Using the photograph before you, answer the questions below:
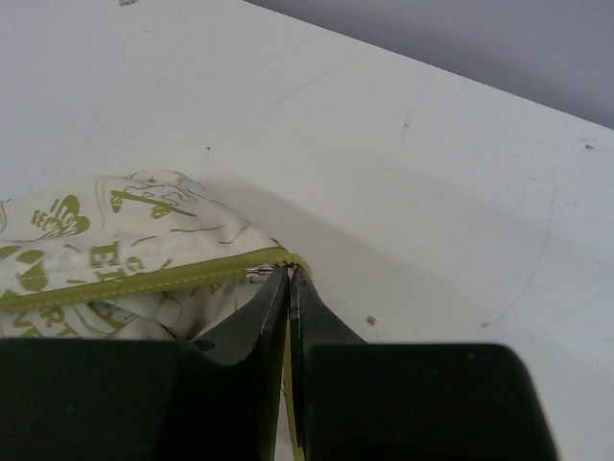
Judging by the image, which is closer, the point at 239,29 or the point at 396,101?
the point at 396,101

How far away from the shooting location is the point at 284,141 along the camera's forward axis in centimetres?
32.3

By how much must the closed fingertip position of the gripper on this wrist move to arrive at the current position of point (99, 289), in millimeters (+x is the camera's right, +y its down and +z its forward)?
(-96, 10, 34)

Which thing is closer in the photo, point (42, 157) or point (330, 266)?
point (330, 266)

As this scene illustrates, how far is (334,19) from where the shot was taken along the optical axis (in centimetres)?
36.5

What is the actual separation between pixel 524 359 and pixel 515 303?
1.38 inches

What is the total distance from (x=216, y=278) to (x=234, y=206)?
143 mm

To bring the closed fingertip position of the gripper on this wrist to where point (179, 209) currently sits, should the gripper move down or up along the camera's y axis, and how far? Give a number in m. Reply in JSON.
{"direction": "up", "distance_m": 0.031}

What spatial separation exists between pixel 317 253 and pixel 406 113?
0.140m

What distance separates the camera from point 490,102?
0.300 metres

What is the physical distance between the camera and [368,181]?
0.294 meters

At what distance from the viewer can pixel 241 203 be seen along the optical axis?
308 mm

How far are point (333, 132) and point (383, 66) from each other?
0.080 metres

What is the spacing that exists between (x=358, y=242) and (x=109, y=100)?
0.302 meters

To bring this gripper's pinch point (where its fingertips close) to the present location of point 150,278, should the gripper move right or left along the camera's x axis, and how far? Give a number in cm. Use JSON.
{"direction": "left", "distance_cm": 7.0}

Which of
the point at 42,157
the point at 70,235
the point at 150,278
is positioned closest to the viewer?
the point at 150,278

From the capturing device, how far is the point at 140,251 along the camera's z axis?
193 millimetres

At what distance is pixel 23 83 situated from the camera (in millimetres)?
423

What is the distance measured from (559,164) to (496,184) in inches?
1.87

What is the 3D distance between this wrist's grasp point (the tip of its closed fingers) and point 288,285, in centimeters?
2.4

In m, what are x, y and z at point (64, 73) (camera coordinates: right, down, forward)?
(-0.272, -0.183, 0.416)

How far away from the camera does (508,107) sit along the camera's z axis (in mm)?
295

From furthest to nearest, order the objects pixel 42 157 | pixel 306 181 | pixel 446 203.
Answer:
pixel 42 157 → pixel 306 181 → pixel 446 203

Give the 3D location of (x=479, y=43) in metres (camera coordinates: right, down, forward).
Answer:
(0.135, -0.151, 0.291)

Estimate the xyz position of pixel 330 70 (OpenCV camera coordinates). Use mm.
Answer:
(21, -152, 343)

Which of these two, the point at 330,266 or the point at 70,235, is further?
the point at 330,266

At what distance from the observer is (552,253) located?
24.9 cm
